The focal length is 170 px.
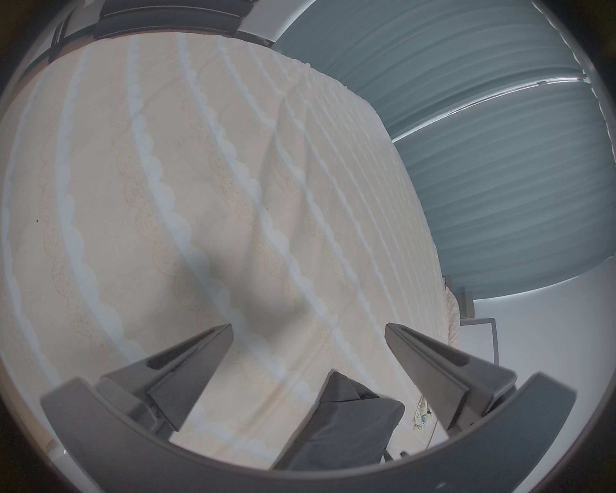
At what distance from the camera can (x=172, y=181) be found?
0.10 metres

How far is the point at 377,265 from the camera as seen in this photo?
0.952 ft

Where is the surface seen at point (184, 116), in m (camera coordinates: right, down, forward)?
(-0.116, -0.123, 0.109)

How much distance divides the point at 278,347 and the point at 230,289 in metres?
0.07

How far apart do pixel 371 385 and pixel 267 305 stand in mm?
238

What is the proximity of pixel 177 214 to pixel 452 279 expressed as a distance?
79.75 inches

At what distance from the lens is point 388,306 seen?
11.52 inches

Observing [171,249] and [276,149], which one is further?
[276,149]

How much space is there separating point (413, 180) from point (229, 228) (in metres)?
1.47

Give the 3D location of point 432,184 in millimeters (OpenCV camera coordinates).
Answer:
(985, -492, 1071)

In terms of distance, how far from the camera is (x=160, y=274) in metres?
0.09

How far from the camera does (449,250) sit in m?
1.23

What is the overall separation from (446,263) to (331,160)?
168.1 centimetres

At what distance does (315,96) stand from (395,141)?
3.651ft

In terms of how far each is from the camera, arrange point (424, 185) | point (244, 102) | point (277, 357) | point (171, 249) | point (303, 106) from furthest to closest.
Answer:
point (424, 185)
point (303, 106)
point (244, 102)
point (277, 357)
point (171, 249)

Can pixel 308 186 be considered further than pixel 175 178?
Yes

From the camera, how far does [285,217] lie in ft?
0.56

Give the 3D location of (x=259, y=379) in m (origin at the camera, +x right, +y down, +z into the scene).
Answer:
(-0.040, 0.111, 0.114)

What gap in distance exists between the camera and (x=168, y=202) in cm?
9.7

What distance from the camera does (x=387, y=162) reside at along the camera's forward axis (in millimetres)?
558

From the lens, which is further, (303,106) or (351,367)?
(303,106)

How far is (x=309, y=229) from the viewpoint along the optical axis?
190 mm

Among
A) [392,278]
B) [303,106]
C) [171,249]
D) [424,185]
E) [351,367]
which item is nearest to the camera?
[171,249]
